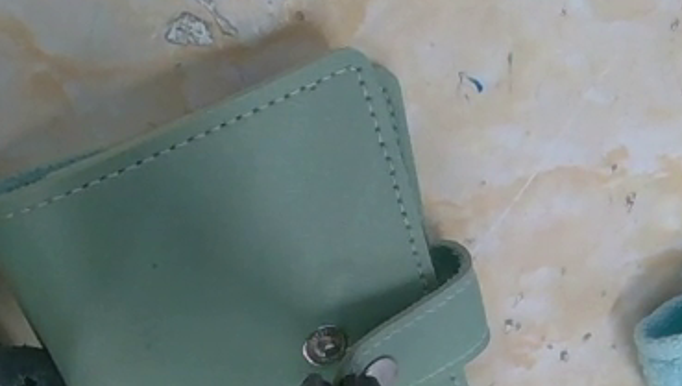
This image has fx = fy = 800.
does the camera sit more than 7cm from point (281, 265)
Yes

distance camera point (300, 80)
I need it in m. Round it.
0.14m

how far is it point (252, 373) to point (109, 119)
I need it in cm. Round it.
5cm

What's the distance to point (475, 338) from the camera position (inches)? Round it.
6in

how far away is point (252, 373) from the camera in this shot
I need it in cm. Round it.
15cm

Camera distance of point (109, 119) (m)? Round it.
0.15m

